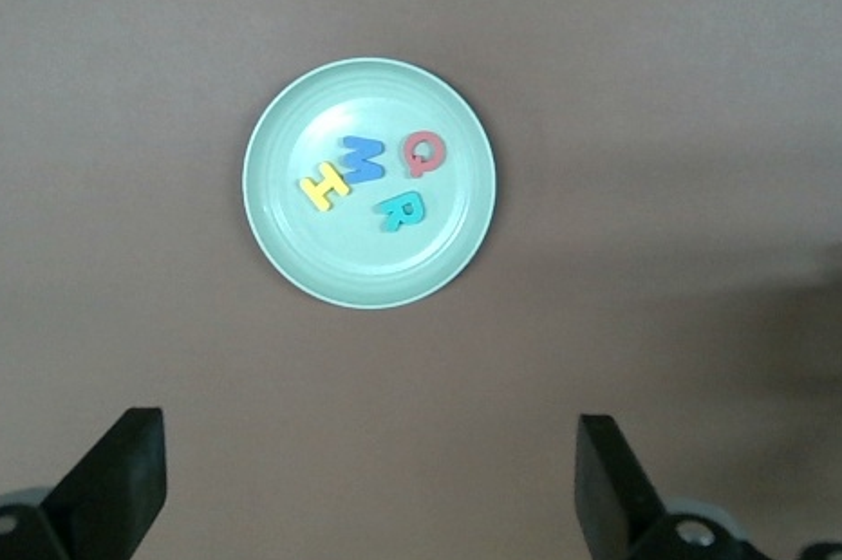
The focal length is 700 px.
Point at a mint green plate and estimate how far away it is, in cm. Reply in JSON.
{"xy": [392, 239], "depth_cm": 57.5}
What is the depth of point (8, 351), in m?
0.59
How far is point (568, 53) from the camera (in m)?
0.57
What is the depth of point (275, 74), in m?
0.57
